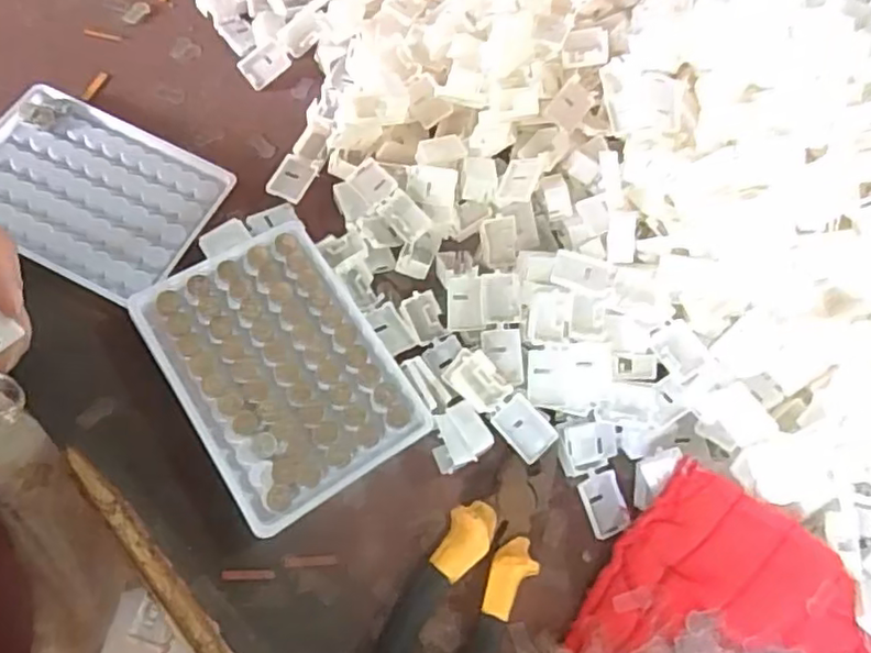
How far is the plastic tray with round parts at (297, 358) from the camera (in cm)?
32.9
